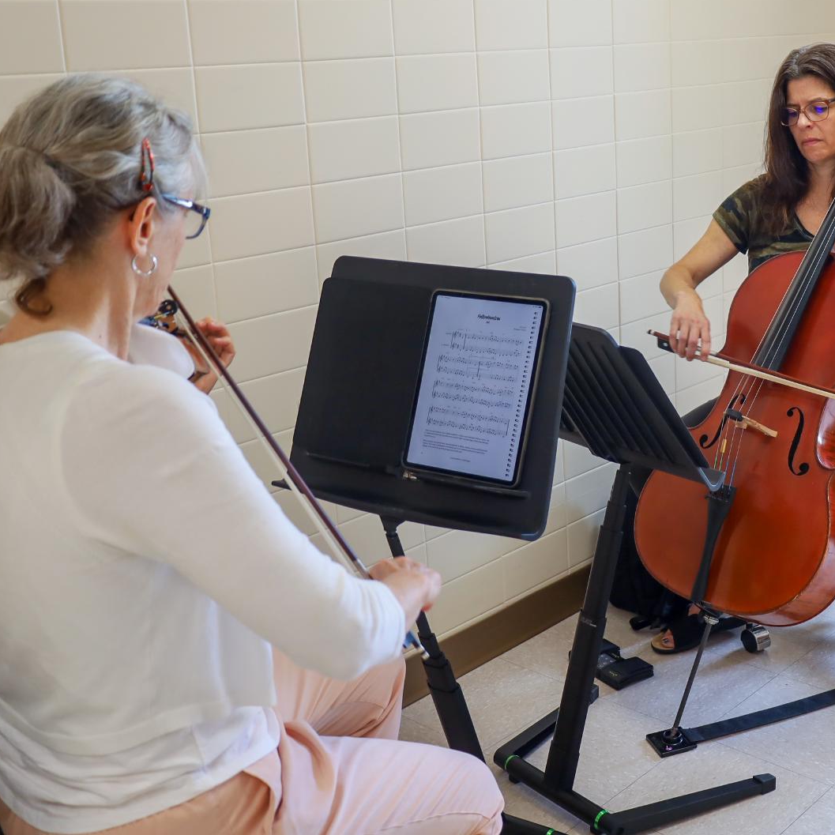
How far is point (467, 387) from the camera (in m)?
1.718
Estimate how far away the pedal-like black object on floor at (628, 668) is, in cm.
249.2
